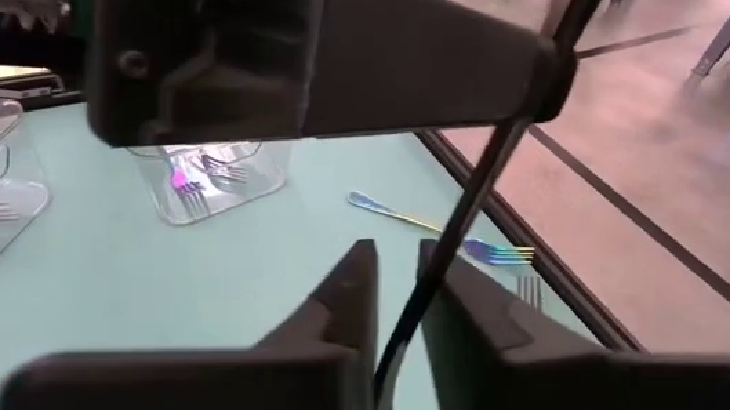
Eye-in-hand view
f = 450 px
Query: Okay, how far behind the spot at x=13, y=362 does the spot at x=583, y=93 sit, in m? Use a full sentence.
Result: Relative to the camera, the spot at x=583, y=93 is deeper than the spot at x=13, y=362 by 2.0 m.
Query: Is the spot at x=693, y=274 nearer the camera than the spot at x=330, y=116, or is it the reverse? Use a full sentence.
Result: Comparing the spot at x=693, y=274 with the spot at x=330, y=116, the nearer to the camera is the spot at x=330, y=116.
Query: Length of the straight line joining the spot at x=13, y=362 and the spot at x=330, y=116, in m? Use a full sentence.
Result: The distance from the spot at x=13, y=362 to the spot at x=330, y=116 is 0.4 m.
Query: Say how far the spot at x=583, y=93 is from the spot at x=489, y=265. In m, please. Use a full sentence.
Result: The 3D distance between the spot at x=583, y=93 and the spot at x=489, y=265 comes to 2.2 m.
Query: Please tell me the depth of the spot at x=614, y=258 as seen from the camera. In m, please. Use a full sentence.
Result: In this image, the depth of the spot at x=614, y=258 is roughly 1.6 m.
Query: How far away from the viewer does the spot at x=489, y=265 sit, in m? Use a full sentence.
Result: The spot at x=489, y=265 is at a depth of 0.5 m.
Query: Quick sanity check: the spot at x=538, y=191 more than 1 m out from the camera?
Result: yep
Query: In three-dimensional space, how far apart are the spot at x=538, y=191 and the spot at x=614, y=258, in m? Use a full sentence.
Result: The estimated distance from the spot at x=614, y=258 to the spot at x=538, y=191 is 0.4 m.
